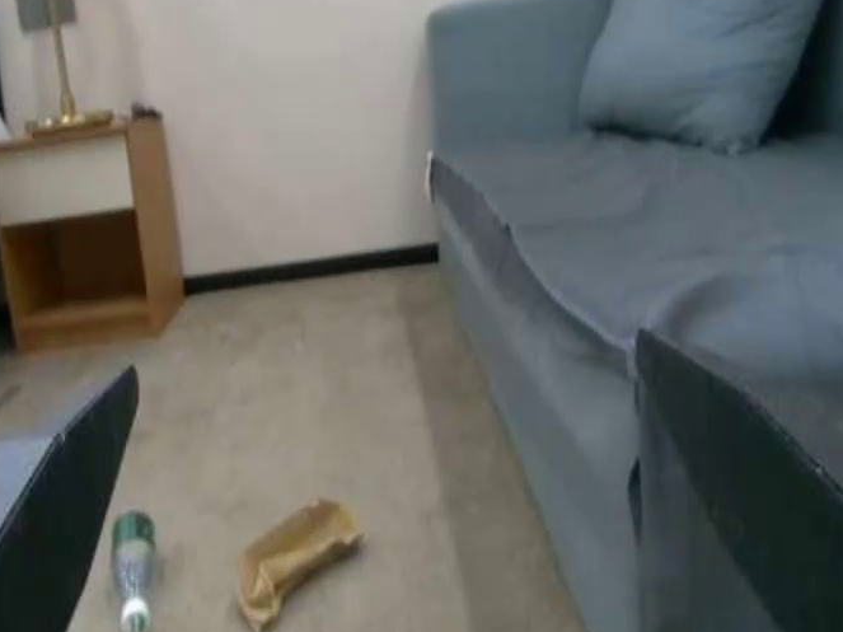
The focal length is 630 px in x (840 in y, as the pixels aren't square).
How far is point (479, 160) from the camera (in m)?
1.289
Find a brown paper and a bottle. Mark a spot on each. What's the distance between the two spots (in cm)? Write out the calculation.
Brown paper: pixel (315, 534), depth ≈ 81.0 cm
Bottle: pixel (134, 551), depth ≈ 80.3 cm
Difference in the image plane ≈ 23.4 cm
Depth difference = 81.0 − 80.3 = 0.7 cm
Total distance = √(difference in the image plane² + depth difference²) = √(23.4² + 0.7²) = 23.4 cm
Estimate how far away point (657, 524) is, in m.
0.420
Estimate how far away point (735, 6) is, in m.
1.105
